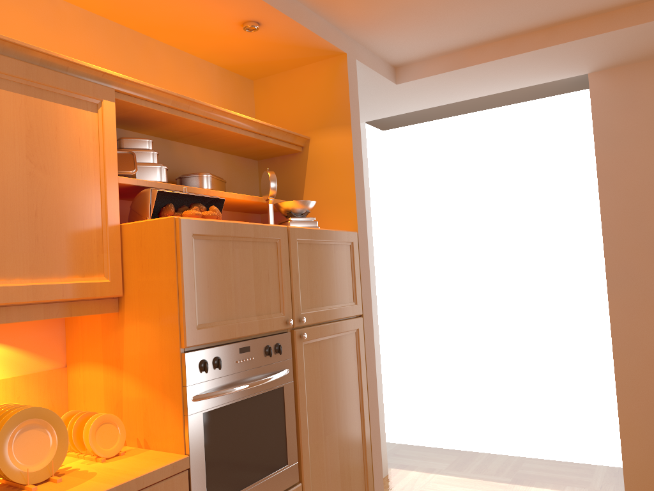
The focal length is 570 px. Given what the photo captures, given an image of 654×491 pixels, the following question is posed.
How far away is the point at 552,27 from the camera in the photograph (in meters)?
2.93

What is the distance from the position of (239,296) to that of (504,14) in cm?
191

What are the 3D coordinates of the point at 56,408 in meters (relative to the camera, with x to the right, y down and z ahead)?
(-0.96, 0.58, 2.02)

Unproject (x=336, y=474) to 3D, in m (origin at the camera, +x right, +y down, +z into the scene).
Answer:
(0.04, 1.00, 2.48)

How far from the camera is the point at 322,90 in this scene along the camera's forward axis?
293 centimetres

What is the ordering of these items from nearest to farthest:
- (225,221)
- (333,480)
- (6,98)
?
(6,98), (225,221), (333,480)

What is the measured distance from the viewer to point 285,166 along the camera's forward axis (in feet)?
10.0

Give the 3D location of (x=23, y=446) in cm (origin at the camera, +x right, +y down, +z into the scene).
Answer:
(-84, 55, 156)

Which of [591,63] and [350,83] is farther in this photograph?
[591,63]

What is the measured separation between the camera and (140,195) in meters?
1.98

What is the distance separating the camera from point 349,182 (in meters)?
2.84

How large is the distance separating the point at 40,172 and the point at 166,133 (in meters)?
0.84

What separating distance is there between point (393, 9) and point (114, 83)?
135 centimetres

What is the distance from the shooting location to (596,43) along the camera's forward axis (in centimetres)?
293

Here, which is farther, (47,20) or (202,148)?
(202,148)

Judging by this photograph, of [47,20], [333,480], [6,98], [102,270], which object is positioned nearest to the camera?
[6,98]

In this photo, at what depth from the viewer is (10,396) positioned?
188cm

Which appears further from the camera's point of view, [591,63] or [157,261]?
[591,63]

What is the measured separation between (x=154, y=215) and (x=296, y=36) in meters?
1.12

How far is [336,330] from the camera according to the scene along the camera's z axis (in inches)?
101

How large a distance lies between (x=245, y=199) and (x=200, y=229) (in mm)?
708

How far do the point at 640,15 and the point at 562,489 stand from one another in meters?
2.89

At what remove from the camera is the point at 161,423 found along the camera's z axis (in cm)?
181
